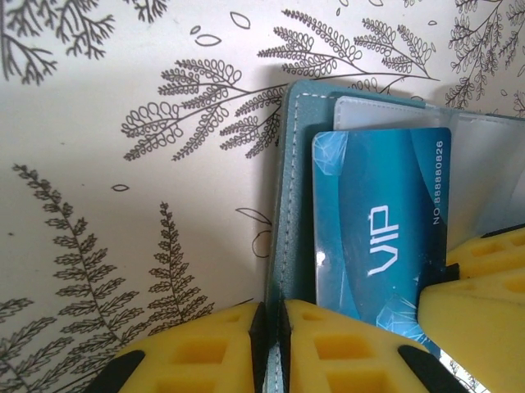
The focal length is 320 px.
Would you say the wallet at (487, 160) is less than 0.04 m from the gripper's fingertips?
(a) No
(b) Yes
(a)
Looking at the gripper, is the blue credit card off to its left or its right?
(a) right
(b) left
(a)
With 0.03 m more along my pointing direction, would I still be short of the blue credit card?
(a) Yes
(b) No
(b)
